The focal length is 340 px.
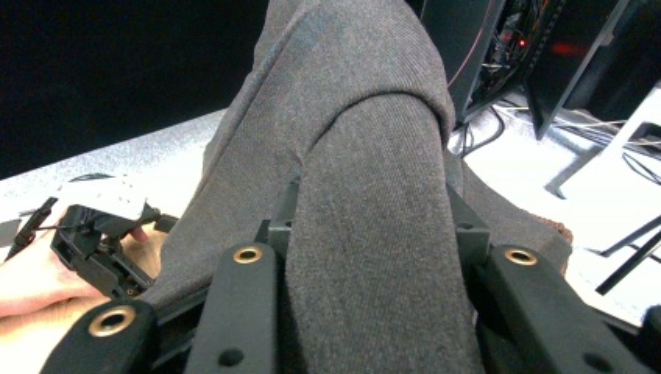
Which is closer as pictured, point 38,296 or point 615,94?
point 38,296

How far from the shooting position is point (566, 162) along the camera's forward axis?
5.057ft

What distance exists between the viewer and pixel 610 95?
67.13 inches

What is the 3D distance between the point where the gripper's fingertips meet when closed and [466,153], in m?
1.601

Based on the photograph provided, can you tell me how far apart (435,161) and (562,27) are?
195.5cm

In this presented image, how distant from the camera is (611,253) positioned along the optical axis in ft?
3.777

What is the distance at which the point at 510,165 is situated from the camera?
59.60 inches

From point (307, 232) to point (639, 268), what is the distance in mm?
1464

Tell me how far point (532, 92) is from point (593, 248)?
89.0cm

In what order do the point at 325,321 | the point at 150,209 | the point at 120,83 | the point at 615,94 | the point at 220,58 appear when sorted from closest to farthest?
the point at 325,321, the point at 150,209, the point at 120,83, the point at 220,58, the point at 615,94

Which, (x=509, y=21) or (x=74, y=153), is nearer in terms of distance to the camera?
(x=74, y=153)

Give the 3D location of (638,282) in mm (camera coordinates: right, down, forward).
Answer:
(978, 305, 1068)

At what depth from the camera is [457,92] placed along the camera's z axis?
1.561m

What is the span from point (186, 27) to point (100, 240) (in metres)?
1.027

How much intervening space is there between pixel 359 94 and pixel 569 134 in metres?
2.034

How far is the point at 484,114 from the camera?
183.8 centimetres

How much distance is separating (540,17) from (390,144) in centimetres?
209.2

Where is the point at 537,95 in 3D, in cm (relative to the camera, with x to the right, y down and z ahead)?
(101.6, -44.6, 165.2)

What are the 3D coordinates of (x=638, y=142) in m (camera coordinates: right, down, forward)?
(1.493, -0.213, 1.629)

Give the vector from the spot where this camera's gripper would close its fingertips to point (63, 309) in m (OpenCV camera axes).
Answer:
(-0.274, 0.116, 0.222)

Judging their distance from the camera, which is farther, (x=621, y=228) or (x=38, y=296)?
(x=621, y=228)

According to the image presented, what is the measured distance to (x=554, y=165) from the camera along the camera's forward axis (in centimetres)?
152.1

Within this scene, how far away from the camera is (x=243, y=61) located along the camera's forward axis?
132.3 centimetres

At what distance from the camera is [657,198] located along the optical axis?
1.386 m

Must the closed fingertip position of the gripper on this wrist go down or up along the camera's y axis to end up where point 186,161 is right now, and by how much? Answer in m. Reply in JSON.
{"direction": "up", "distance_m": 0.047}

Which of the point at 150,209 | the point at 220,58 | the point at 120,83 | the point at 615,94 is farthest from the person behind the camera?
the point at 615,94

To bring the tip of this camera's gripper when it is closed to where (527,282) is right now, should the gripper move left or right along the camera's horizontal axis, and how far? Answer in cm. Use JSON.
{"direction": "right", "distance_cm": 2.8}
